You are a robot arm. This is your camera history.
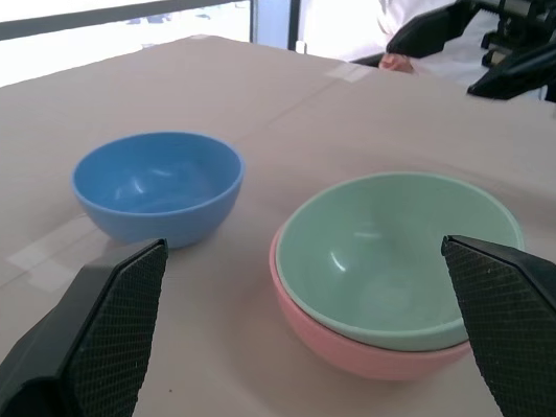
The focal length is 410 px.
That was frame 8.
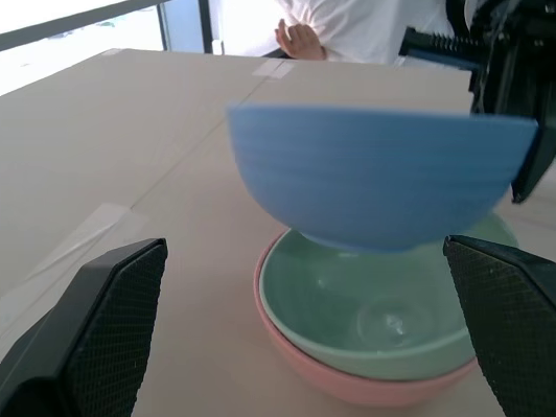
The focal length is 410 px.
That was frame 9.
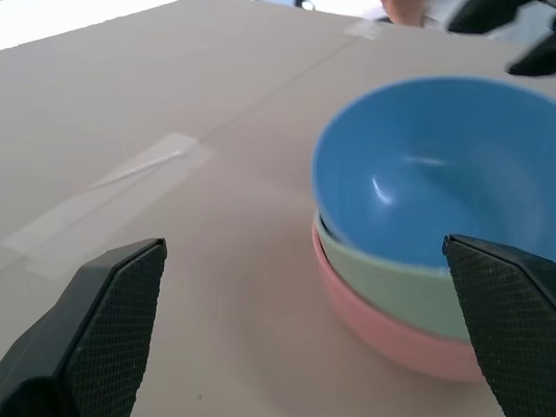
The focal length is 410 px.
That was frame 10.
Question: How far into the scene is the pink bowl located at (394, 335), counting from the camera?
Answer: approximately 19.4 cm

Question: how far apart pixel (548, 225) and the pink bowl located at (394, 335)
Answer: approximately 10.8 cm

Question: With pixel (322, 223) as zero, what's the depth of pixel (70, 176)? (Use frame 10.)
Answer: approximately 15.4 cm

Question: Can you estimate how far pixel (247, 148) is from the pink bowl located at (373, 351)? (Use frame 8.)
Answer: approximately 32.9 cm

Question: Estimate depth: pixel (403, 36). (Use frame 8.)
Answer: approximately 31.9 cm

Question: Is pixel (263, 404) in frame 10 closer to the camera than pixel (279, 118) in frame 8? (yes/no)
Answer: yes

